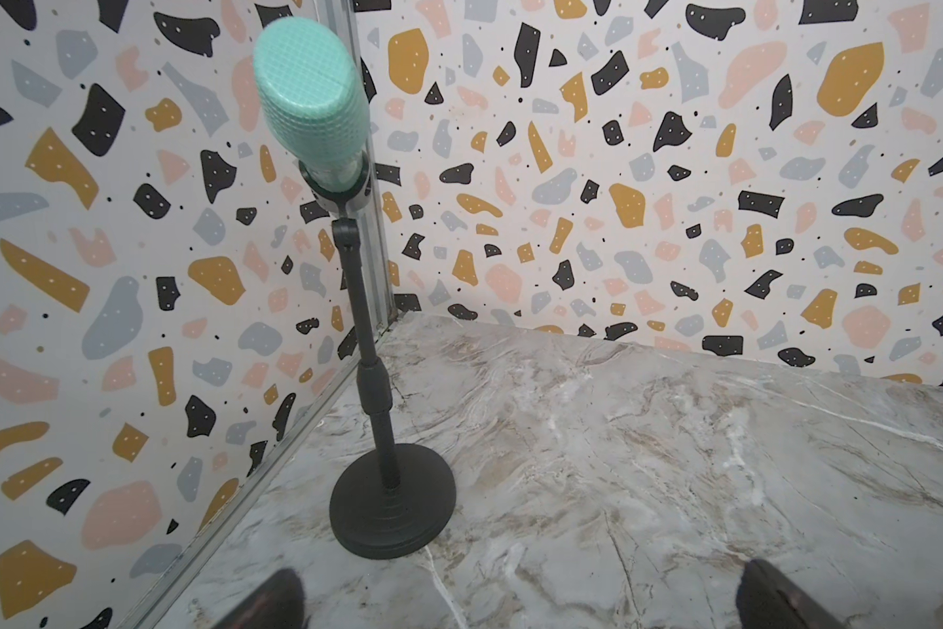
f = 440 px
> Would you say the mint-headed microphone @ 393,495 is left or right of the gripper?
left
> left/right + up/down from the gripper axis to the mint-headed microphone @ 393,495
11.1 centimetres to the left, 20.8 centimetres down
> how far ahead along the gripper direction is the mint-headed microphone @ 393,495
around 24.1 centimetres
